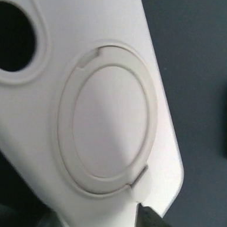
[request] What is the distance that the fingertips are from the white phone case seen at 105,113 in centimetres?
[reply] 4.3
